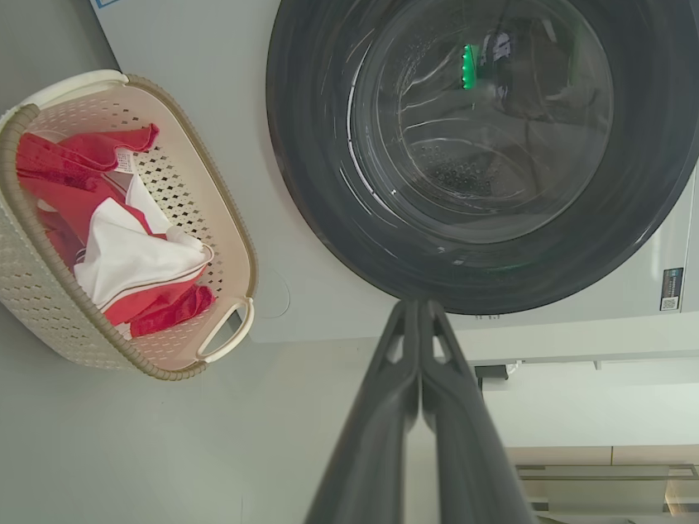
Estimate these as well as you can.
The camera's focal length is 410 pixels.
### Depth-wise, the point at (131, 376) or the point at (176, 246): which comes first?
The point at (176, 246)

### How far away does the point at (459, 292) sit from the point where this was shot, in millimeters?
Approx. 440mm

### Tell me if the point at (482, 69) is farther away than the point at (177, 208).
No

### Compute the depth of the point at (126, 246) in camera coordinates. Give it in millimeters.
Approx. 411mm

### i need the depth for the point at (386, 101)
Give it in millimeters.
Approx. 443mm

